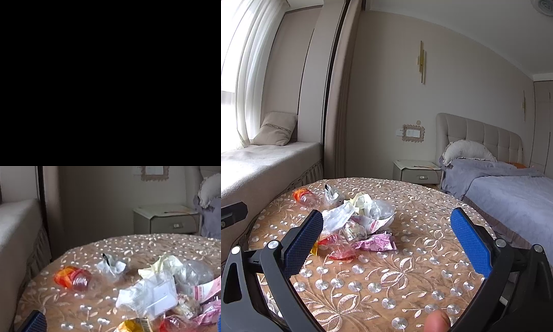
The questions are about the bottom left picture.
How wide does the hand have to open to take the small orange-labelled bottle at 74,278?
5.2 cm.
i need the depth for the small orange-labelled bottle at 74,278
44.8 cm.
